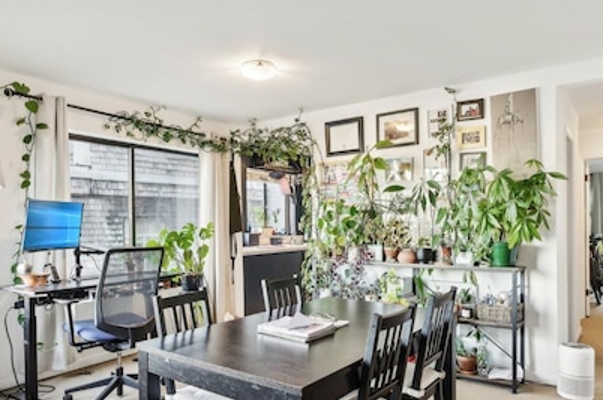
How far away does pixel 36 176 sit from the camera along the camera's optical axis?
3.76 metres

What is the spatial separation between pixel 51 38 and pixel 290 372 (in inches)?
102

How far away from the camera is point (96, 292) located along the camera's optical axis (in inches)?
125

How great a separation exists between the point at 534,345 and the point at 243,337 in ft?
8.89

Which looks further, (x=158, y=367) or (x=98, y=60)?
(x=98, y=60)

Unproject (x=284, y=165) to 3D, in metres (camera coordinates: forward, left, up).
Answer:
(5.88, 0.22, 0.42)

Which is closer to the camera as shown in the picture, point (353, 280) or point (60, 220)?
point (60, 220)

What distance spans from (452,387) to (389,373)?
3.13 feet

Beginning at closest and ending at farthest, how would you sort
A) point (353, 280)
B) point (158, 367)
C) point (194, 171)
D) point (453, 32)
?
point (158, 367)
point (453, 32)
point (353, 280)
point (194, 171)

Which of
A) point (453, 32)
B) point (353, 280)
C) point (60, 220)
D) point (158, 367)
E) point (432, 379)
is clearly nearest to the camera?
point (158, 367)

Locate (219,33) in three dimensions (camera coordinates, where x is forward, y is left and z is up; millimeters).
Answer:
(2950, 505, 1019)

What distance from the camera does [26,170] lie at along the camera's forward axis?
3766mm

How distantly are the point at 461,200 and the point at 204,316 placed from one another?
2.38m

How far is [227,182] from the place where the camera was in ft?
17.3

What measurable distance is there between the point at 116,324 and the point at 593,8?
3552 mm

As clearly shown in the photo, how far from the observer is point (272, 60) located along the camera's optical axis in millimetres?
3444

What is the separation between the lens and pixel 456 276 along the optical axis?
13.3ft

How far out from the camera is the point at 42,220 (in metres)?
3.43

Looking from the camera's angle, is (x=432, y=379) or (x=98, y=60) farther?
(x=98, y=60)

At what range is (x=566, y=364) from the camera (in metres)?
3.28

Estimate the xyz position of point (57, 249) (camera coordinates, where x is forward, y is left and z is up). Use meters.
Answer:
(3.58, 1.87, -0.39)

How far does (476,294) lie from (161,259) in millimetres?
2617

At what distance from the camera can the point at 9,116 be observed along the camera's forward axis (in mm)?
3696
